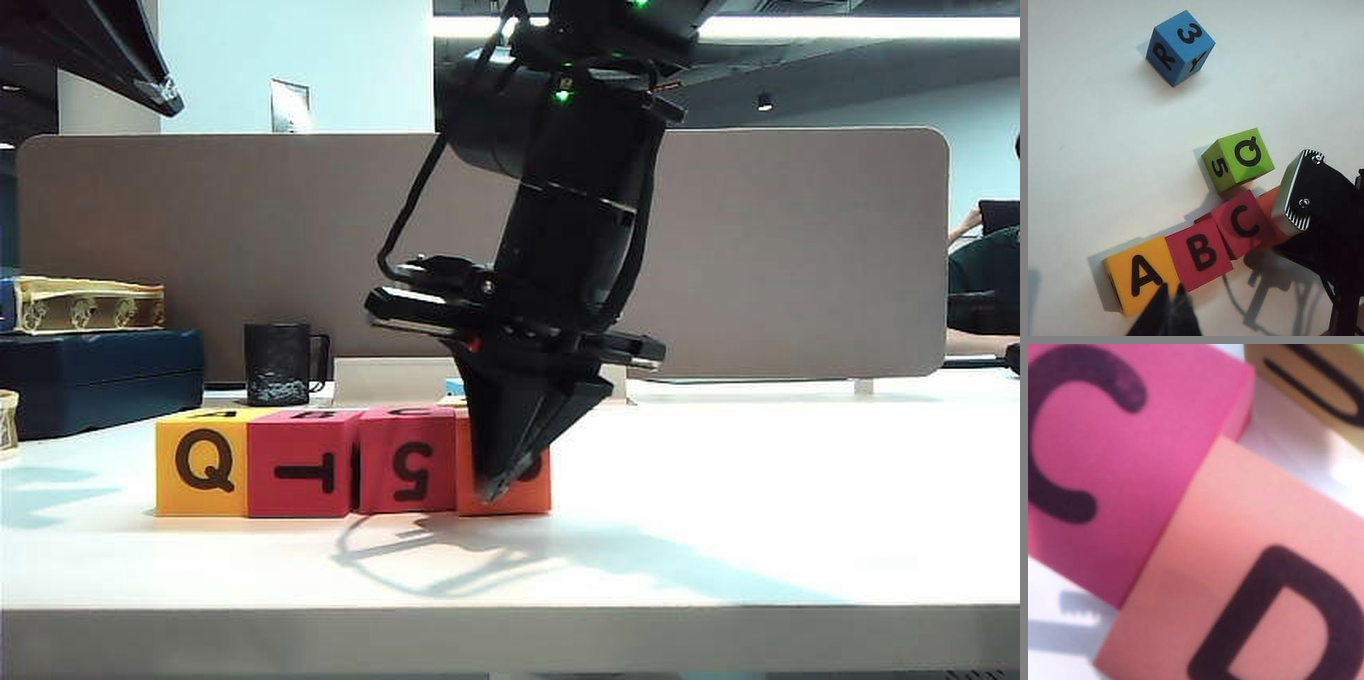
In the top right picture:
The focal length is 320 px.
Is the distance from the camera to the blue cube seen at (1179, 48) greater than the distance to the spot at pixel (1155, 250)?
Yep.

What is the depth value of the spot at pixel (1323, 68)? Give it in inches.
19.0 in, roughly.

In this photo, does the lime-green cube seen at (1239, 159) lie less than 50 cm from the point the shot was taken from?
Yep.

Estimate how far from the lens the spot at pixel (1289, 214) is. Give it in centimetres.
Depth: 23.4 cm.

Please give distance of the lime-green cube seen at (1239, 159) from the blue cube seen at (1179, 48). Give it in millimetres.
It's about 136 mm.

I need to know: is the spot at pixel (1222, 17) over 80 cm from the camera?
Nope.

